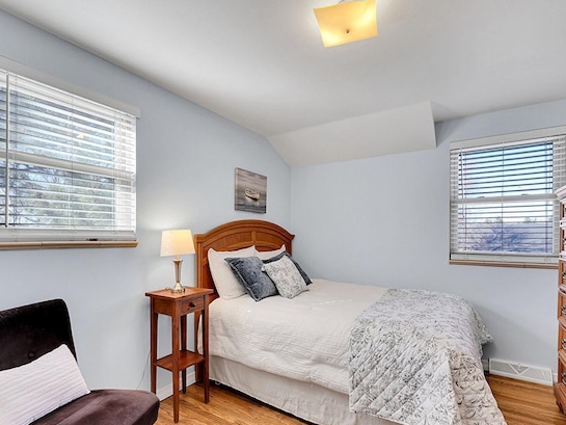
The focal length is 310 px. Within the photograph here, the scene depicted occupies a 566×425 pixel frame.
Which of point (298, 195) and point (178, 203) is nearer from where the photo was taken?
point (178, 203)

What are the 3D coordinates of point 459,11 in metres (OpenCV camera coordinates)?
(0.94, -1.06, 1.65)

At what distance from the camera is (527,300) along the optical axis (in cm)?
273

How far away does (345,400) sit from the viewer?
191 centimetres

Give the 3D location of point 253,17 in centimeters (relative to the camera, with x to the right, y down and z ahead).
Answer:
(-16, -107, 174)

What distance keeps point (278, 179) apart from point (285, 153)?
1.12ft

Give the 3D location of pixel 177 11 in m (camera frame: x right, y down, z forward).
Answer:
(-0.56, -1.06, 1.71)

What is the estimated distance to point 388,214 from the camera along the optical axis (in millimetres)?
3499

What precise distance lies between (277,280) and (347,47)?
1.92m

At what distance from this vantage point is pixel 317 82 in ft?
8.11

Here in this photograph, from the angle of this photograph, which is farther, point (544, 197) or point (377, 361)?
point (544, 197)

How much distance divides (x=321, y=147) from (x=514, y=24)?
85.4 inches

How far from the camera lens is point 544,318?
266cm

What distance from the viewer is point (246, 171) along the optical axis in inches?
137

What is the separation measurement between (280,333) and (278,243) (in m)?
1.80

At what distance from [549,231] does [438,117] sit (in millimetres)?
1473

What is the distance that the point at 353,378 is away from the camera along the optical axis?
5.91ft

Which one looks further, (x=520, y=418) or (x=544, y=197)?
(x=544, y=197)

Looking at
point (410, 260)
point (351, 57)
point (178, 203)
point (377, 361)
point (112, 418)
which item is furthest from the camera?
point (410, 260)

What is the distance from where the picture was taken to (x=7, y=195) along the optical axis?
1746mm

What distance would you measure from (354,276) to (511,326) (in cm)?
159

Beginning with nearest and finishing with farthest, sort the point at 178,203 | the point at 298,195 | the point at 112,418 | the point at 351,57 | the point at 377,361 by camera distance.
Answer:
1. the point at 112,418
2. the point at 377,361
3. the point at 351,57
4. the point at 178,203
5. the point at 298,195

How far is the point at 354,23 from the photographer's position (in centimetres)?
165
